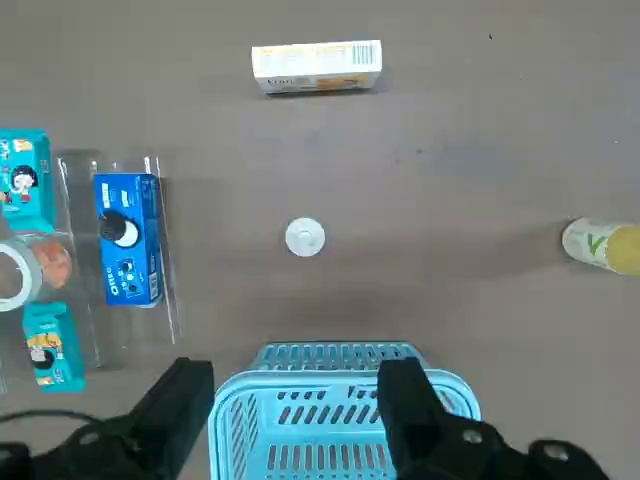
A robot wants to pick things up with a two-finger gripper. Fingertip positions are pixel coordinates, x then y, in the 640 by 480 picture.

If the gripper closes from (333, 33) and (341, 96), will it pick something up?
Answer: Yes

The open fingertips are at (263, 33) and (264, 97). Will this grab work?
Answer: No

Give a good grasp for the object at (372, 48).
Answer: [[312, 36], [321, 95]]

